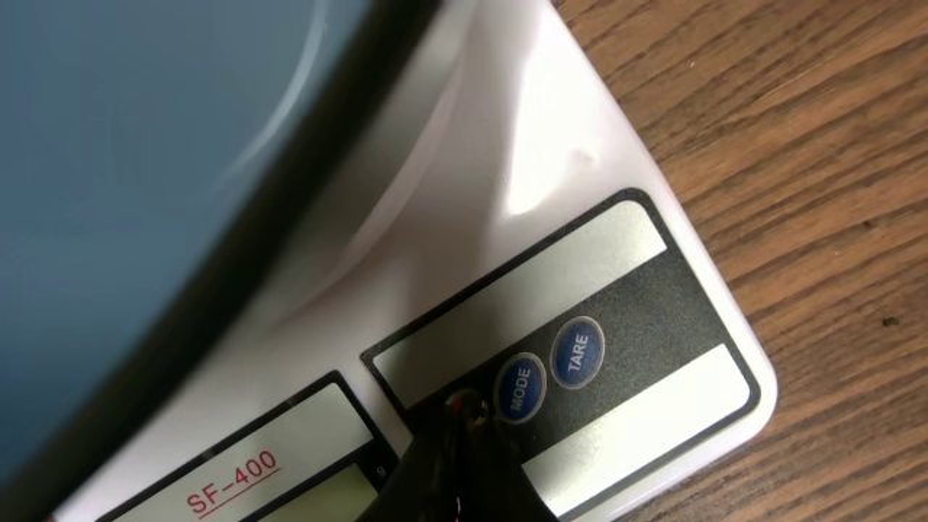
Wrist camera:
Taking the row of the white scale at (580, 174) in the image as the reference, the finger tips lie below it.
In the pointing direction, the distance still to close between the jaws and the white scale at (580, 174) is 2.3cm.
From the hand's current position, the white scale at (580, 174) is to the right.
